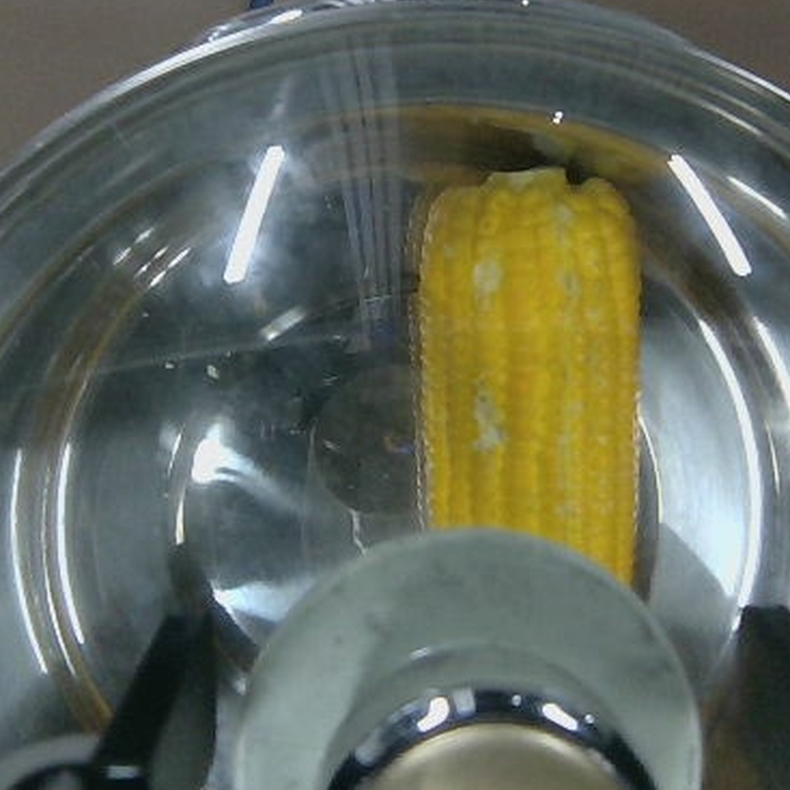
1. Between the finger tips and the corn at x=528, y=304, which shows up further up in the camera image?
the corn at x=528, y=304
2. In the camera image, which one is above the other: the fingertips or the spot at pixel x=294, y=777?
the fingertips
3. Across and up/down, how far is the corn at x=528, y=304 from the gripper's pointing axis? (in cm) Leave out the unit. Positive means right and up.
[1.6, 4.8]
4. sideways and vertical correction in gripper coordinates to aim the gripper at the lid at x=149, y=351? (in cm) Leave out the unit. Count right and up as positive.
[-7.6, 3.2]
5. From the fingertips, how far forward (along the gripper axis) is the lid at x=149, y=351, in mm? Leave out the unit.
99
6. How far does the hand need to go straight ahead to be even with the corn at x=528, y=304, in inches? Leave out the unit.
2.4
